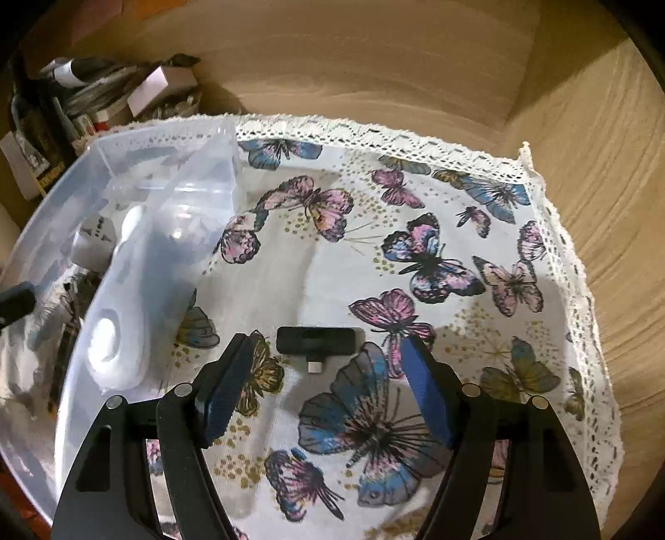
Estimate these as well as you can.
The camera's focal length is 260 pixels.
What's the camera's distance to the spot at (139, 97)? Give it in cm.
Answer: Measured from the camera, the spot at (139, 97) is 19.5 centimeters away.
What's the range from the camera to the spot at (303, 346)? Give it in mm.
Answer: The spot at (303, 346) lies at roughly 140 millimeters from the camera.
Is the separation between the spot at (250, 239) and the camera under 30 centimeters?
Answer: Yes
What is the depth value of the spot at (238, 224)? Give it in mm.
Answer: Relative to the camera, the spot at (238, 224) sits at a depth of 184 millimeters.
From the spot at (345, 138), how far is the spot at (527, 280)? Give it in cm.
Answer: The spot at (345, 138) and the spot at (527, 280) are 22.4 centimeters apart.
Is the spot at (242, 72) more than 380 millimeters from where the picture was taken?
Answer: No
